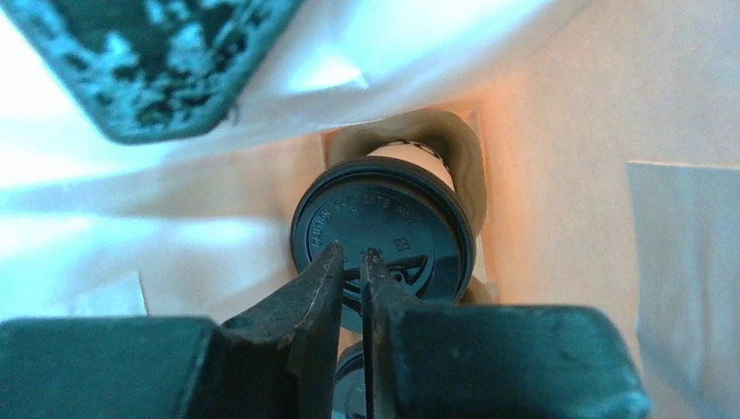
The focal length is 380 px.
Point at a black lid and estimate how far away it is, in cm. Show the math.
Position in the image: (376, 204)
Endpoints: (295, 264), (462, 212)
Apparent size = sqrt((462 - 295)^2 + (264 - 212)^2) = 175 px
Real size: about 7.9 cm
Depth = focal length * real size / apparent size = 380 * 7.9 / 175 = 17.2 cm
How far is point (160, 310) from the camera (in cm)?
23.5
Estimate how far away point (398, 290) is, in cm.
9.7
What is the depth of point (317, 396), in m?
0.086
